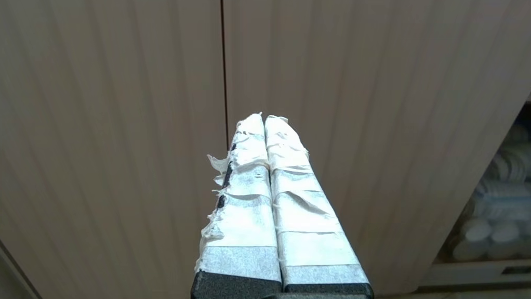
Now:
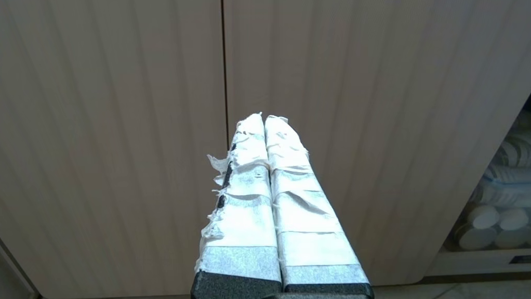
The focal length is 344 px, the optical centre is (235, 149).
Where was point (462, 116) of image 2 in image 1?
[453, 137]
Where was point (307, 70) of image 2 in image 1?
[305, 94]
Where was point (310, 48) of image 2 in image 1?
[308, 74]
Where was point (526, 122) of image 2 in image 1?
[517, 136]
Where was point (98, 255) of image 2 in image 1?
[102, 266]
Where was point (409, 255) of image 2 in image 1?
[403, 266]
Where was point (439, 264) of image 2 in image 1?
[433, 274]
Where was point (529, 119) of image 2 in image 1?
[521, 132]
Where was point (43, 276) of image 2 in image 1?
[48, 286]
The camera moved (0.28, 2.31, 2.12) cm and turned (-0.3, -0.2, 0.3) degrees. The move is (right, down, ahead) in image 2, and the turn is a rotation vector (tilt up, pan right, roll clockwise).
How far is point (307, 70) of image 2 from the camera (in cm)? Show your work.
Match in image 1: (305, 94)
Lens distortion: small
Corrected for the turn = (305, 94) rotated by (0.3, 0.2, -0.3) degrees = (306, 92)
Shift in y = 92 − 70 = 22 px
Pixels from centre = 92 − 149 = -57 px
Depth = (focal length × move down − pixels from centre × move ahead) ÷ shift = (344 × 2.31 − (-57) × 2.12) ÷ 22 = (794.64 − (-120.84)) ÷ 22 = 915.48 ÷ 22 = 41.6 cm
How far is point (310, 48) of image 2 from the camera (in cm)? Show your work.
Match in image 1: (308, 74)
Lens distortion: small
Corrected for the turn = (308, 74) rotated by (0.3, 0.2, -0.3) degrees = (309, 72)
Shift in y = 72 − 48 = 24 px
Pixels from centre = 72 − 149 = -77 px
Depth = (focal length × move down − pixels from centre × move ahead) ÷ shift = (344 × 2.31 − (-77) × 2.12) ÷ 24 = (794.64 − (-163.24)) ÷ 24 = 957.88 ÷ 24 = 39.9 cm
